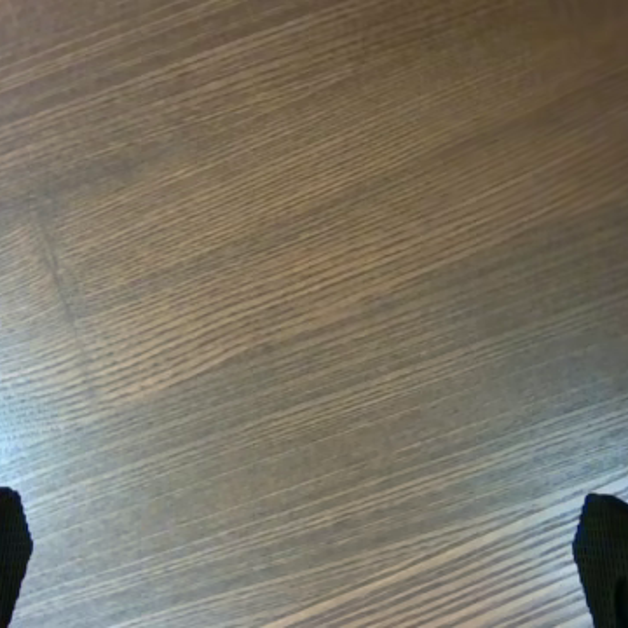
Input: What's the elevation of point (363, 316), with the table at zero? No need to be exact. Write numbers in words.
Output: zero millimetres
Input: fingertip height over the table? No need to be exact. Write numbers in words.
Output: one hundred sixty-eight millimetres
